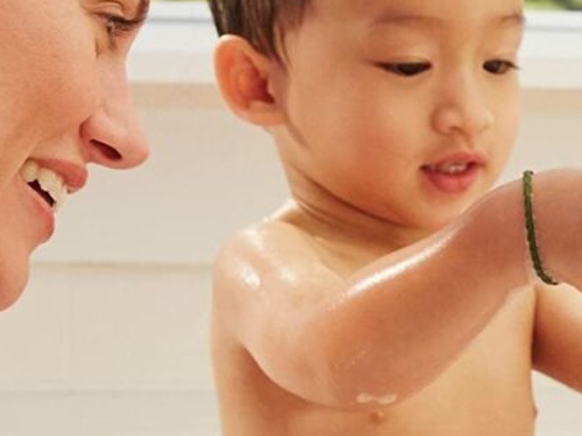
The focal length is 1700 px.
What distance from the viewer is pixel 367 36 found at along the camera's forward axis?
122 centimetres

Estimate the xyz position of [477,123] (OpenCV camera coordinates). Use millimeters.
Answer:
(132, -67, 1205)

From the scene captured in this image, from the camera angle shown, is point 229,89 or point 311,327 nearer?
point 311,327

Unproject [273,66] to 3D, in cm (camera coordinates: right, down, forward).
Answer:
(-1, -11, 128)

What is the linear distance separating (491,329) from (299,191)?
0.59 feet

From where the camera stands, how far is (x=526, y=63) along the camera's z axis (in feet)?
5.37

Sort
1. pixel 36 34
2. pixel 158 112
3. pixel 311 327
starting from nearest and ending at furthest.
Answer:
pixel 36 34 < pixel 311 327 < pixel 158 112

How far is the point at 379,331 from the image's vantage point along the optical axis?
1.00 metres

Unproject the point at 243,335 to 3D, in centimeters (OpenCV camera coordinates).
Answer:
(-3, 8, 119)

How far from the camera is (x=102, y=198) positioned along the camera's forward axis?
1.63 m

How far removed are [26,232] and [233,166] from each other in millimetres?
761

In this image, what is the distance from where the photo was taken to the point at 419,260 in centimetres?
99

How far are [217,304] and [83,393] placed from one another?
17.0 inches

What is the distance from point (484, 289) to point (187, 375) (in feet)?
2.38

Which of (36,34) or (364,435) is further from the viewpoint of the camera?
(364,435)

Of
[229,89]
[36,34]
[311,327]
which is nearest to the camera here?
[36,34]

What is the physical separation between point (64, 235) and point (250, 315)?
50cm

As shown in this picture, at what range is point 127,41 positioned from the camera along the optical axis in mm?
925

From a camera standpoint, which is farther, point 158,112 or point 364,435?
point 158,112

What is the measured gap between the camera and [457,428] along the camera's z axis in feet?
4.08

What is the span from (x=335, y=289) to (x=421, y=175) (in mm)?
148

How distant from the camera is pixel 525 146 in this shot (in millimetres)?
1665

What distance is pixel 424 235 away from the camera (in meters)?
1.28
